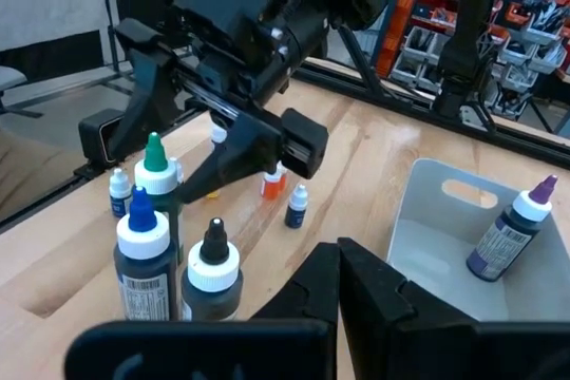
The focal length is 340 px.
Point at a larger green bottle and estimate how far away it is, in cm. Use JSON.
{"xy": [155, 170], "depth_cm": 22.9}
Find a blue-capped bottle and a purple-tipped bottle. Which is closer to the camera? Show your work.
Blue-capped bottle: pixel (146, 249), depth ≈ 18.8 cm
Purple-tipped bottle: pixel (516, 226), depth ≈ 30.3 cm
Compare the depths: 18.8 < 30.3
Closer to the camera: blue-capped bottle
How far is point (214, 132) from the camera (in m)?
0.41
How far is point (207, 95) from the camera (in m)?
0.26
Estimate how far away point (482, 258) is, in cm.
33.5
